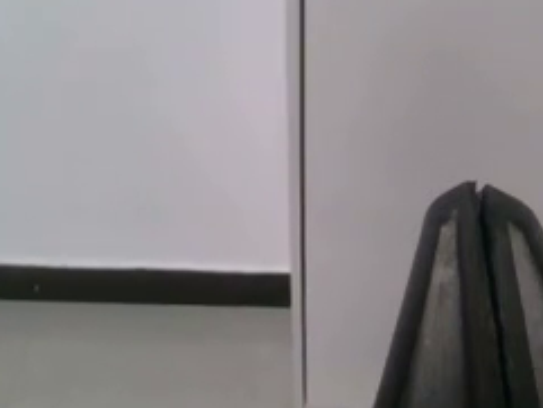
Query: closest to cam between the spot at pixel (75, 253) and the spot at pixel (50, 7)?
Result: spot at pixel (50, 7)
Query: Please tell me the depth of the spot at pixel (170, 262) as seen from the camera. Measure in m. Digits only.
Result: 1.088
Query: In terms of distance from the camera, by what margin does the spot at pixel (84, 82) exceed the spot at pixel (463, 43) in m? Digits only.
Result: 0.401
Query: How far are the spot at pixel (84, 82) and the spot at pixel (50, 7) from each other in m? Digits only.
Result: 0.090
Query: Compute the norm of the vector from the spot at pixel (107, 339) to the spot at pixel (287, 370). Measure in m. Digits only.
Result: 0.259
Query: What's the as-the-crow-flies distance from the spot at pixel (170, 262) to the spot at pixel (463, 43) in m? Digits only.
Result: 0.676
